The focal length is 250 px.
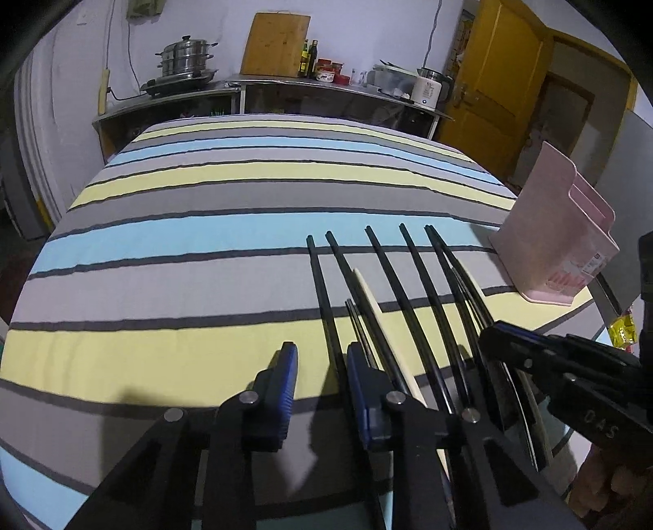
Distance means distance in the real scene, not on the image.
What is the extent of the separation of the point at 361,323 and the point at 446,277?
92mm

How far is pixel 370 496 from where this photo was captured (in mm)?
86

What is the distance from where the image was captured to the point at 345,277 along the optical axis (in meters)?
0.168

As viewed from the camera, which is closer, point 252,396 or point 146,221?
point 252,396

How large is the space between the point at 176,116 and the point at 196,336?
1.285 meters

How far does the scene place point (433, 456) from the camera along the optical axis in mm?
50

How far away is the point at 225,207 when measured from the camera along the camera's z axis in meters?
0.197

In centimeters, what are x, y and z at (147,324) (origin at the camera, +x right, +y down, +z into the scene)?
(-10.4, 2.3, 12.0)

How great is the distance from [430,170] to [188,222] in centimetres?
35.5

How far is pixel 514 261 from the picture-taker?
0.205 m

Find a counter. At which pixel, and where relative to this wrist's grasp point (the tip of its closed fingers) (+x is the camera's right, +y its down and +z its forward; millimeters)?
[286,90], offset (-209, -1125, 949)

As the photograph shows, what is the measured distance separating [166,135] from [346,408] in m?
0.470

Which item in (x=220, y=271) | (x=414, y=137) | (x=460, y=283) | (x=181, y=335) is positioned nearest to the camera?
(x=181, y=335)

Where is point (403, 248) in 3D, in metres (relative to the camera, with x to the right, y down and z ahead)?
(0.067, -0.031, 0.201)

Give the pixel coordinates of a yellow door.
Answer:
(498, 90)

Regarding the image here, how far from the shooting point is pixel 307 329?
0.459ft

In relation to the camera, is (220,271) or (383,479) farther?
(220,271)

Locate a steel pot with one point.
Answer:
(186, 55)

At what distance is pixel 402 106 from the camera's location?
1.211m

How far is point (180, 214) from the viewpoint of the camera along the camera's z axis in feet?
0.604

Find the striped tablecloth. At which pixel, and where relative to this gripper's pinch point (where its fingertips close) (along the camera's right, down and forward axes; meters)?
(204, 245), offset (-0.086, -0.064, 0.036)
